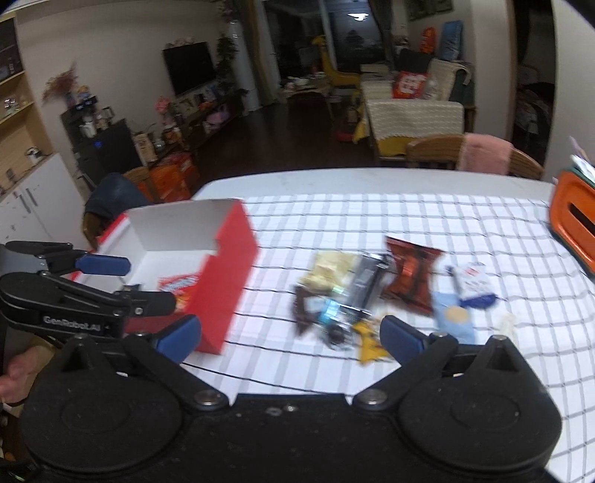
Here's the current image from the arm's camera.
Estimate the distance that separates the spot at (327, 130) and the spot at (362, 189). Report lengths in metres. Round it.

That's roughly 2.62 m.

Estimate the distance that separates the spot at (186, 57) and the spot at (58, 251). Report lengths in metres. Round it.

That's roughly 4.06 m.

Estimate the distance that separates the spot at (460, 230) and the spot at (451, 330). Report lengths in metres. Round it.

That's roughly 0.22 m.

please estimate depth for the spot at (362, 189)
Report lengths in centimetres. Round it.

Approximately 58 cm.

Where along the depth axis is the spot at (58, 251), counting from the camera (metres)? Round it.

It's 0.17 m away.

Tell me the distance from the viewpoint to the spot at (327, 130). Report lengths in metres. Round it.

I'd estimate 2.88 m.

